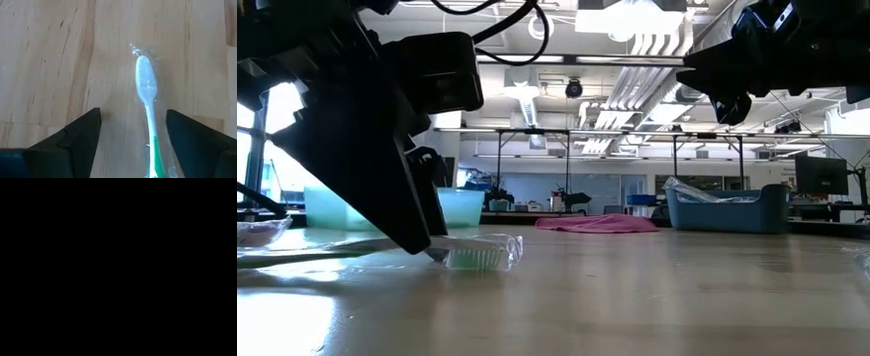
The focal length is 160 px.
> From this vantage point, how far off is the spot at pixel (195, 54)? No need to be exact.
It's about 13 cm away.
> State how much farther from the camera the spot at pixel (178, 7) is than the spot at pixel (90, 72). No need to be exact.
Estimated 3 cm.
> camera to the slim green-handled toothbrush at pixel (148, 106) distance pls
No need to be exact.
I'd say 11 cm.
